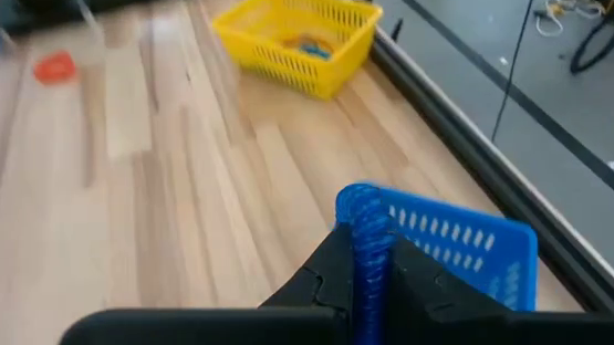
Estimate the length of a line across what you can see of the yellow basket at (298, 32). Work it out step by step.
Real size ≈ 16.0 cm
Edges: (225, 11), (366, 58)
Apparent size = √((366 − 225)² + (58 − 11)²) = 149 px
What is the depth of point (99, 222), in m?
0.29
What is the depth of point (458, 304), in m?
0.06
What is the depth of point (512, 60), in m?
1.77
